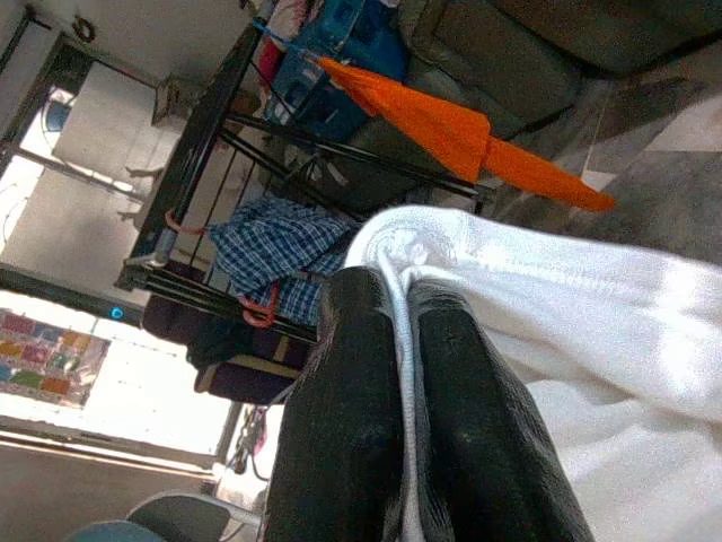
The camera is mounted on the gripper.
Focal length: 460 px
- Camera distance of the spot at pixel 382,427? Answer in inches. Leave out the unit.
= 2.2
- Could you estimate how far the spot at pixel 579,20 is from the camera? Answer in inches. Leave out the unit.
= 34.1
- How far does the camera sit from the spot at pixel 308,227? Answer in inches. Leave out the unit.
= 29.7
- what is distance of the spot at pixel 205,509 to the camera
Answer in inches. Leave out the unit.
= 27.3
- What is the distance between the camera and the spot at pixel 467,160? Answer in inches. Leave out the unit.
= 29.5
- Give me the range from the camera to the spot at pixel 592,45. Answer in inches. Leave out the unit.
= 36.1
